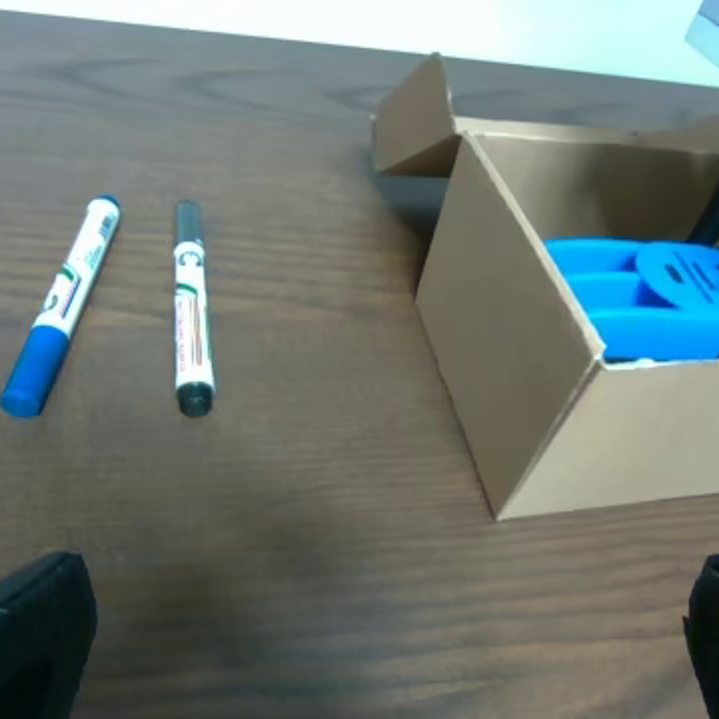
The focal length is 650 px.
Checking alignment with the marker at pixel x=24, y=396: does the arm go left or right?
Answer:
left
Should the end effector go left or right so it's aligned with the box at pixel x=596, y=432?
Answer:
right
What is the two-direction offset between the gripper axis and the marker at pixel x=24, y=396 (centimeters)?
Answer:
left: 13.9 cm, then down: 4.9 cm
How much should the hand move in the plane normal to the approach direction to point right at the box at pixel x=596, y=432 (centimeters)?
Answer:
right: 7.5 cm, then down: 5.1 cm
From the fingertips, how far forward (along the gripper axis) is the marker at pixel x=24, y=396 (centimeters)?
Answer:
about 14.6 cm
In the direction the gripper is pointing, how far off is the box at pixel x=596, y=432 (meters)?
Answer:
about 0.124 m
